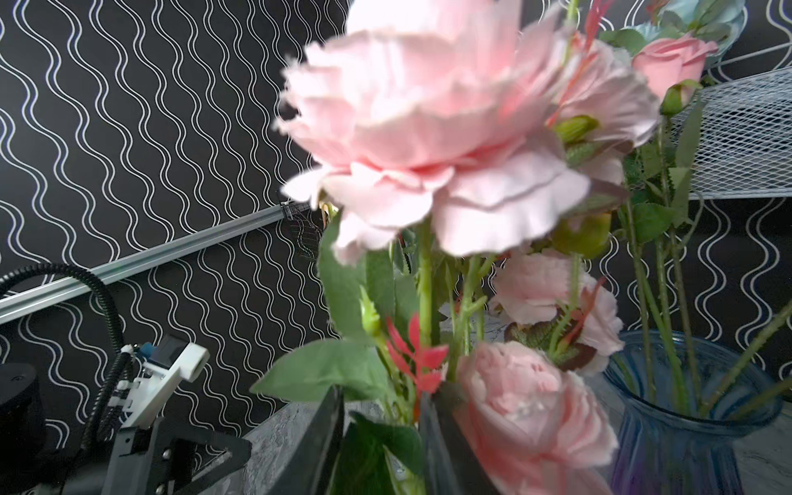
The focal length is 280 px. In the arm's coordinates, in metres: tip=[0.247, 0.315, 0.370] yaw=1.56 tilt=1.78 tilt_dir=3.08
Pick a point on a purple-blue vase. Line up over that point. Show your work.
Purple-blue vase: pixel (675, 458)
Spot straight below the gripper: (386, 400)
Gap right in the picture ≈ 0.195 m
Gap up in the picture ≈ 0.106 m, ignoring height (the point only appears below the landing spot because of the viewpoint)
Picture right, in the arm's axes = (cos(yaw), sin(yaw)) = (cos(1.56), sin(1.56)) = (0.011, 1.000)
Picture up, in the arm's axes = (-sin(yaw), cos(yaw)) = (-1.000, 0.011)
Move = gap right · picture right + gap up · picture up = 0.195 · (0.011, 1.000) + 0.106 · (-1.000, 0.011) = (-0.104, 0.196) m
Goal = tip + move = (0.247, 0.315) + (-0.104, 0.196) = (0.143, 0.511) m
Distance to move = √((-0.104)² + 0.196²) = 0.222 m
Lined up to begin with (within 0.02 m)? 0.222 ≥ 0.02, so no
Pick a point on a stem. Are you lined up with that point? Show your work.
Stem: pixel (708, 406)
Spot straight below the gripper: (386, 400)
Gap right in the picture ≈ 0.227 m
Gap up in the picture ≈ 0.112 m, ignoring height (the point only appears below the landing spot because of the viewpoint)
Picture right, in the arm's axes = (cos(yaw), sin(yaw)) = (cos(1.56), sin(1.56)) = (0.011, 1.000)
Picture up, in the arm's axes = (-sin(yaw), cos(yaw)) = (-1.000, 0.011)
Move = gap right · picture right + gap up · picture up = 0.227 · (0.011, 1.000) + 0.112 · (-1.000, 0.011) = (-0.110, 0.228) m
Goal = tip + move = (0.247, 0.315) + (-0.110, 0.228) = (0.137, 0.543) m
Distance to move = √((-0.110)² + 0.228²) = 0.253 m
Lined up (within 0.02 m)? 0.253 ≥ 0.02, so no
